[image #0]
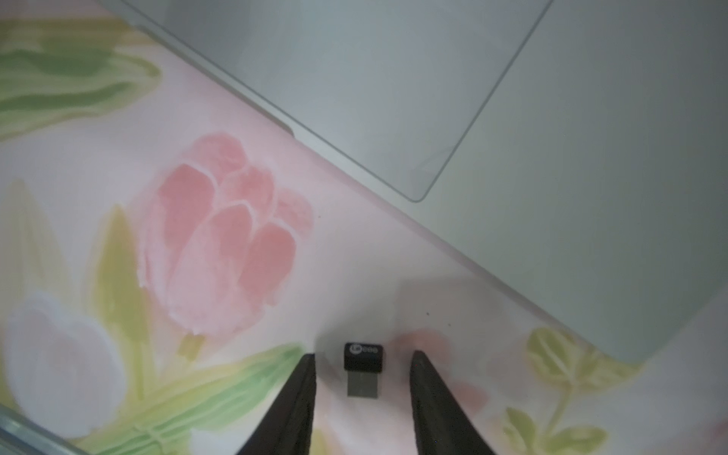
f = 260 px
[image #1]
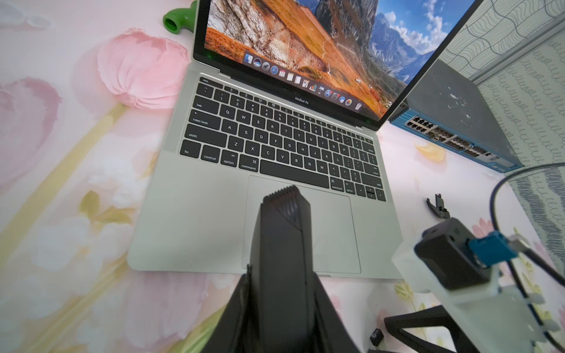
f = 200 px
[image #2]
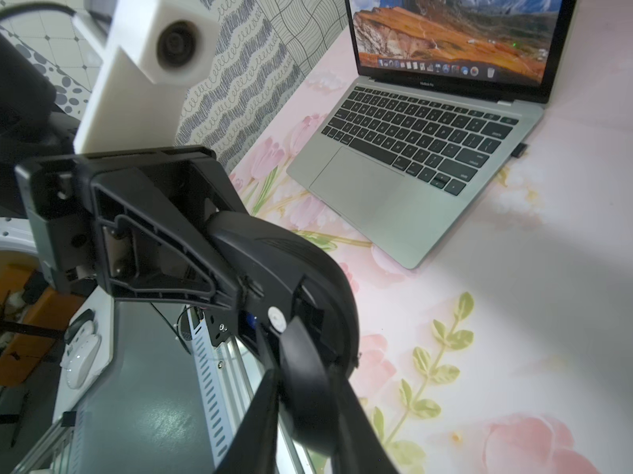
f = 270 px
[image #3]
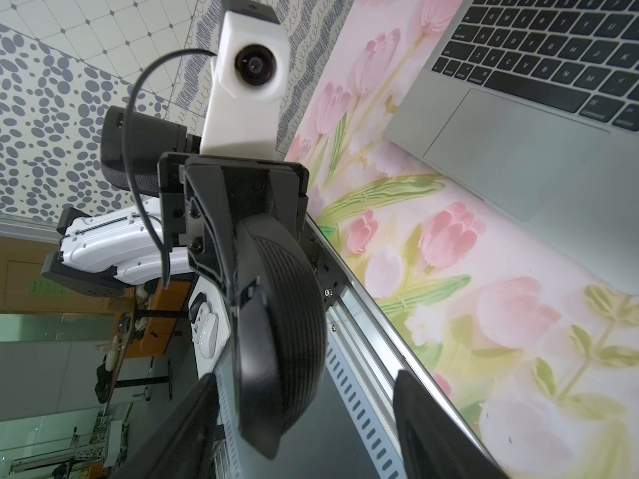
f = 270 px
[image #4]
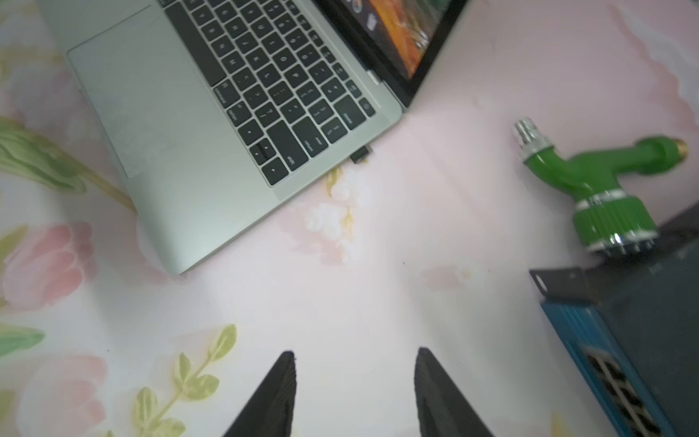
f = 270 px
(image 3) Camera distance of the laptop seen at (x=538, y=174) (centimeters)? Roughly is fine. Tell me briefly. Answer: The laptop seen at (x=538, y=174) sits 26cm from the camera.
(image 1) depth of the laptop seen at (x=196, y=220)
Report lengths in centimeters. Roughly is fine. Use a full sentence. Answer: From where the picture was taken, the laptop seen at (x=196, y=220) is about 17cm away.
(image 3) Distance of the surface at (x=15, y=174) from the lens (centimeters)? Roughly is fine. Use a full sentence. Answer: Looking through the camera, the surface at (x=15, y=174) is about 48cm away.
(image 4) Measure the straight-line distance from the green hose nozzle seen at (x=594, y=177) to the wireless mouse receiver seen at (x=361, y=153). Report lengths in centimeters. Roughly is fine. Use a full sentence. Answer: Measured point to point, the green hose nozzle seen at (x=594, y=177) and the wireless mouse receiver seen at (x=361, y=153) are 16cm apart.
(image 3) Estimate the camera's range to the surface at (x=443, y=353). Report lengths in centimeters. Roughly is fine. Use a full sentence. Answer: The range from the camera to the surface at (x=443, y=353) is 30cm.
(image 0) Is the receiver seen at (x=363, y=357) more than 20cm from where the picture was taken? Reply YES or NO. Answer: NO
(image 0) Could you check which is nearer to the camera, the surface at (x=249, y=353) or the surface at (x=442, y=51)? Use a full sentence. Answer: Between the surface at (x=442, y=51) and the surface at (x=249, y=353), the nearer to the camera turns out to be the surface at (x=442, y=51).
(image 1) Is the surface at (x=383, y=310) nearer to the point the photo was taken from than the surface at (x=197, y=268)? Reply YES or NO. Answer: NO
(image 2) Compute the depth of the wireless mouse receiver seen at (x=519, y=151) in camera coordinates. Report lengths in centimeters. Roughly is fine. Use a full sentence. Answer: Seen from the camera, the wireless mouse receiver seen at (x=519, y=151) lies at a depth of 29cm.
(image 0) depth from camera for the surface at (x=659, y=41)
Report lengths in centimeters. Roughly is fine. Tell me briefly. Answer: The surface at (x=659, y=41) appears at a camera distance of 7cm.
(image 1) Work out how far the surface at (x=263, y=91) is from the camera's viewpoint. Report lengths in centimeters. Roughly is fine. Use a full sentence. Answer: The z-distance from the camera to the surface at (x=263, y=91) is 27cm.
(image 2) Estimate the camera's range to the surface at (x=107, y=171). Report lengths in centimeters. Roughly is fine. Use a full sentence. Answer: As far as I can tell, the surface at (x=107, y=171) is 12cm from the camera.
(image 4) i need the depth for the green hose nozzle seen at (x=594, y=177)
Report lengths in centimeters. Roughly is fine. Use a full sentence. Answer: From the lens, the green hose nozzle seen at (x=594, y=177) is about 18cm away.
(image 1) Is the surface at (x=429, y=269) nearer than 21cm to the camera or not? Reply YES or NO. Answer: YES
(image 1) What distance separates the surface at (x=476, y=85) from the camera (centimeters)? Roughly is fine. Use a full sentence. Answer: The photo places the surface at (x=476, y=85) at a depth of 66cm.
